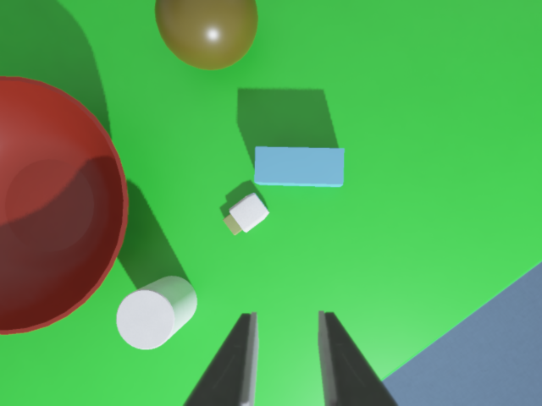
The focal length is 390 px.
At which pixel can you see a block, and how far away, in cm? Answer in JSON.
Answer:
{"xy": [299, 167], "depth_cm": 26.6}

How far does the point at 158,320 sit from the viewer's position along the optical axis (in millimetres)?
252

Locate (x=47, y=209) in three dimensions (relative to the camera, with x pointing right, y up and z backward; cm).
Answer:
(-17.4, -0.5, -31.0)

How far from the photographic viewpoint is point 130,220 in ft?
1.01

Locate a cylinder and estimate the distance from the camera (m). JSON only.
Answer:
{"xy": [156, 312], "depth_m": 0.252}

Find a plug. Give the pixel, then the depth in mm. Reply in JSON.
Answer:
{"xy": [246, 214], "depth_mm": 290}

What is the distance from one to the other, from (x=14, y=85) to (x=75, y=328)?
0.601 ft

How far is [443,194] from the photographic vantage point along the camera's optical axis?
28.4cm

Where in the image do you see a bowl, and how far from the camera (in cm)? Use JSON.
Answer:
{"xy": [18, 205], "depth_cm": 31.2}

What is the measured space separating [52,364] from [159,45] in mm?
263

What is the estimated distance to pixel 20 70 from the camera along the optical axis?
31.8 centimetres

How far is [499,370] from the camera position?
3.849 ft

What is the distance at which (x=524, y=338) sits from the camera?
116.7 centimetres

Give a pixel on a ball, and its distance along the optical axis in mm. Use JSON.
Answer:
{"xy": [207, 30], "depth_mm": 241}

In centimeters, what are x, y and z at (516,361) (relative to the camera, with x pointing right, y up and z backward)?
(74.7, -48.4, -116.8)

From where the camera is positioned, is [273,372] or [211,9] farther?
[273,372]

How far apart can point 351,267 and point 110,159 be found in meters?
0.19

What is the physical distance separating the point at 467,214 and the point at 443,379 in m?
1.12

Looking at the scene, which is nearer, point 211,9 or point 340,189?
point 211,9

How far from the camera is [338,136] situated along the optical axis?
29.2cm

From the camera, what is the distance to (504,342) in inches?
46.17
